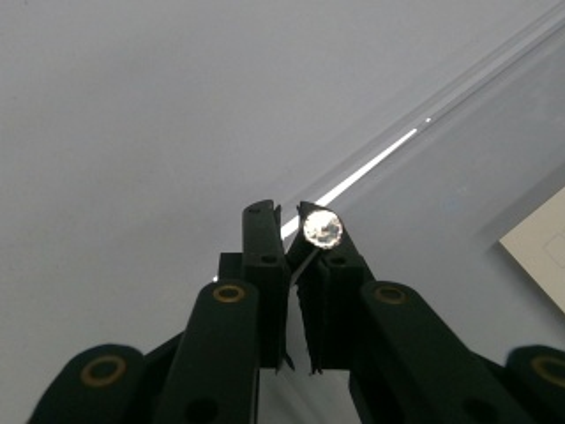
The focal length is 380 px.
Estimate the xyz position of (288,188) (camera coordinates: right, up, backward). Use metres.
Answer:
(0.002, 0.008, -0.138)

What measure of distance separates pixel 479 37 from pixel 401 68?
40 mm

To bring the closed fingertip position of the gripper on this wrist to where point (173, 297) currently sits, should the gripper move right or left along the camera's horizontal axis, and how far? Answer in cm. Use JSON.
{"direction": "left", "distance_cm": 3.4}

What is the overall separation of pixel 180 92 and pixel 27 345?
102 mm

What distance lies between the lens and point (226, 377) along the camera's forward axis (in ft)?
0.18

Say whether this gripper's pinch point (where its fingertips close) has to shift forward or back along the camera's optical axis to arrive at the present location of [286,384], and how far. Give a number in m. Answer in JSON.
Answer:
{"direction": "back", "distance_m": 0.021}

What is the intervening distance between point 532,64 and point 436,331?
0.501 ft

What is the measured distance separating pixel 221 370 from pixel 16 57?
0.15 metres

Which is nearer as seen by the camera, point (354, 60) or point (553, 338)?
point (553, 338)

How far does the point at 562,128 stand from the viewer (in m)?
0.16

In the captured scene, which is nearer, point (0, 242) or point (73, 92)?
point (0, 242)

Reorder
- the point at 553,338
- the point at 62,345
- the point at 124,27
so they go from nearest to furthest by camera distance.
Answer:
the point at 62,345, the point at 553,338, the point at 124,27

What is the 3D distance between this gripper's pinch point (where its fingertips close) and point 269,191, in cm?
2.7

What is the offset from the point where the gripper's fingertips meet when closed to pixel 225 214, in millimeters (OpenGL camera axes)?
(-19, 7, -18)

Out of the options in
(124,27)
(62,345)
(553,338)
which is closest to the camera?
(62,345)

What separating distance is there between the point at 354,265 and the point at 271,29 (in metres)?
0.12

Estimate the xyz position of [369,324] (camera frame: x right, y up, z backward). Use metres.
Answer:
(0.016, -0.021, -0.072)

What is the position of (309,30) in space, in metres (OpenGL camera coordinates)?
(0.011, 0.076, -0.163)

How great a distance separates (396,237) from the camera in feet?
0.45

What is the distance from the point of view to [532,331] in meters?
0.13

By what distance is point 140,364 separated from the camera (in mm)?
58

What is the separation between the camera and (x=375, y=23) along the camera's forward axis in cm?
16.8

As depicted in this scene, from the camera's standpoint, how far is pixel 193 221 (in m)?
0.13

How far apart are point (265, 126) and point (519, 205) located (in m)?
0.10

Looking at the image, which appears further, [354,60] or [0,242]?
[354,60]

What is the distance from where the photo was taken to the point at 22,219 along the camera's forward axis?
122 mm

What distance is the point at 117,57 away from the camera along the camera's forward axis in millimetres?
148
